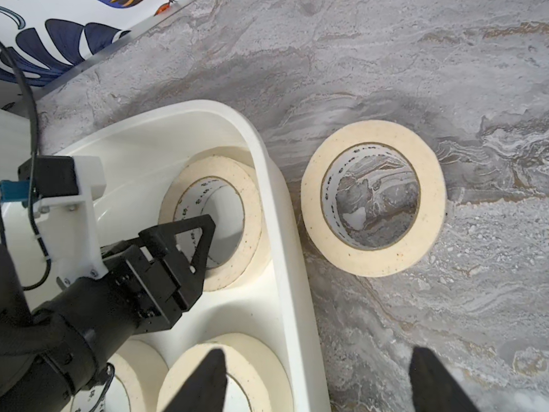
From the fingertips, the distance to the cream art tape roll @ (373, 137) comes to 20.4 cm.
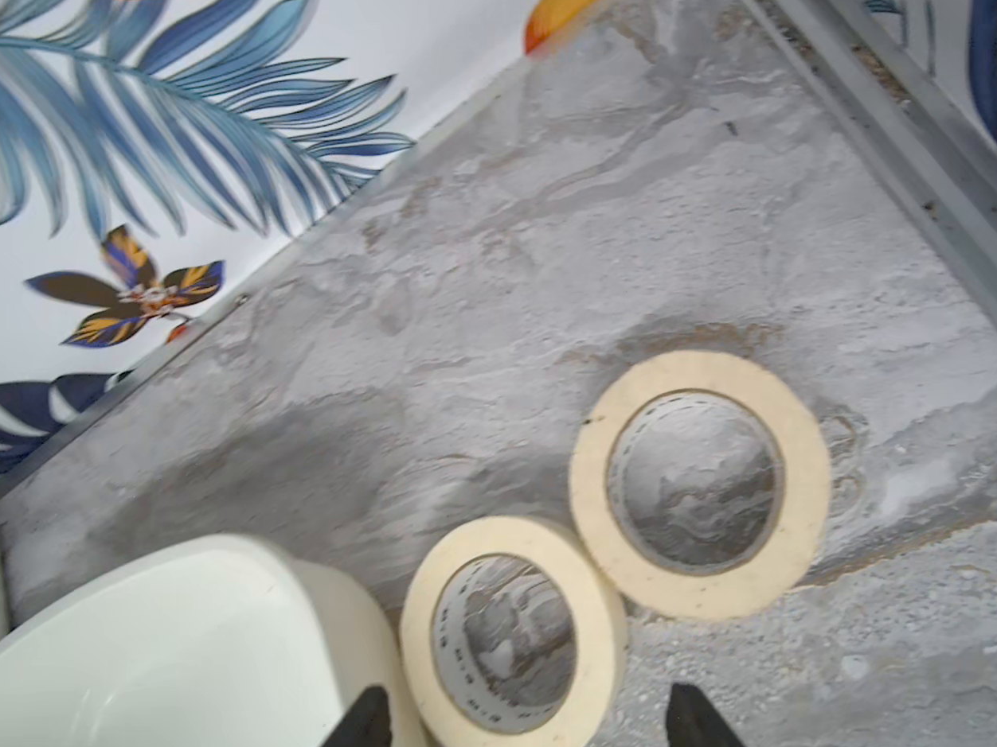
From the fingertips, the distance to the cream art tape roll @ (513, 741) comes to 18.9 cm.
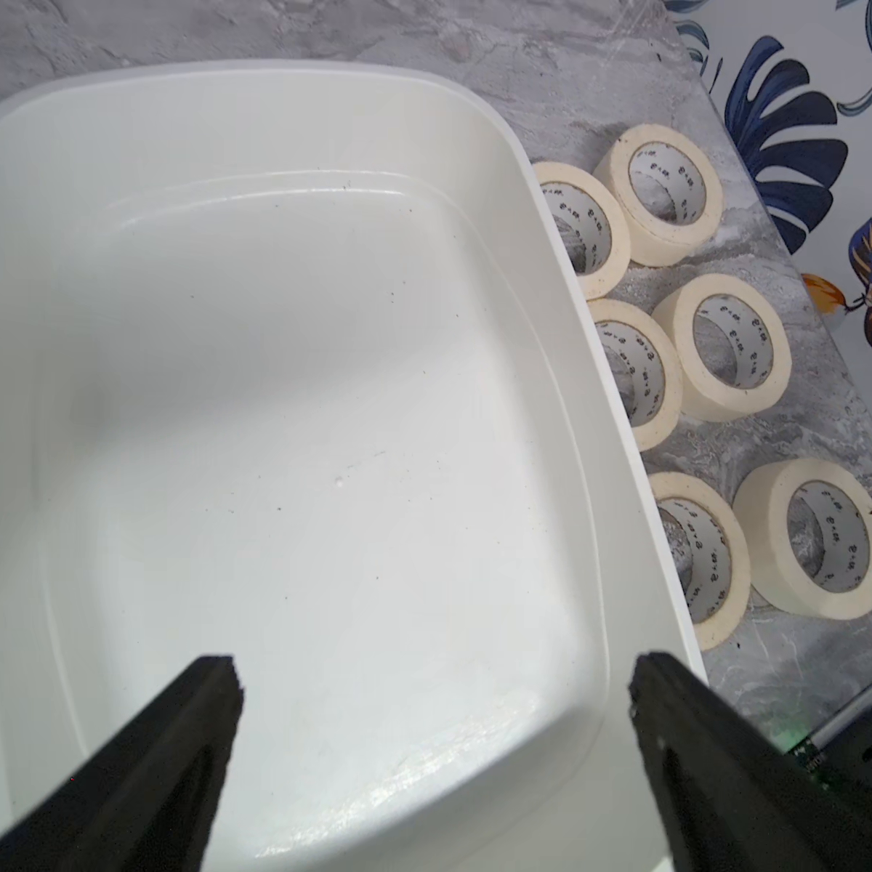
From the fingertips, the distance to the cream art tape roll @ (846, 588) comes to 44.2 cm.
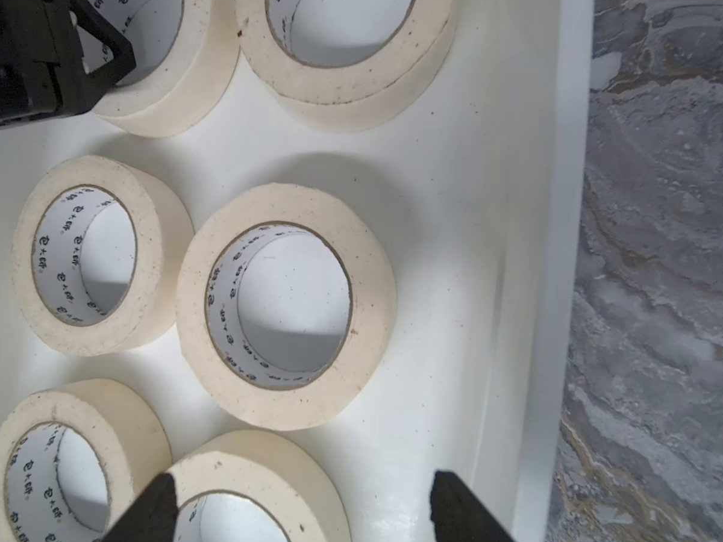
From the fingertips, the distance to the cream art tape roll @ (75, 459) comes to 25.7 cm.
